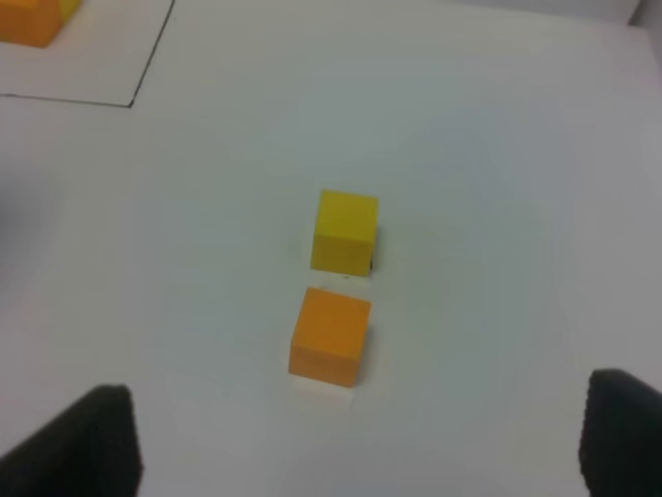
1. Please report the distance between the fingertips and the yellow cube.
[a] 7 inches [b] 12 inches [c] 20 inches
b
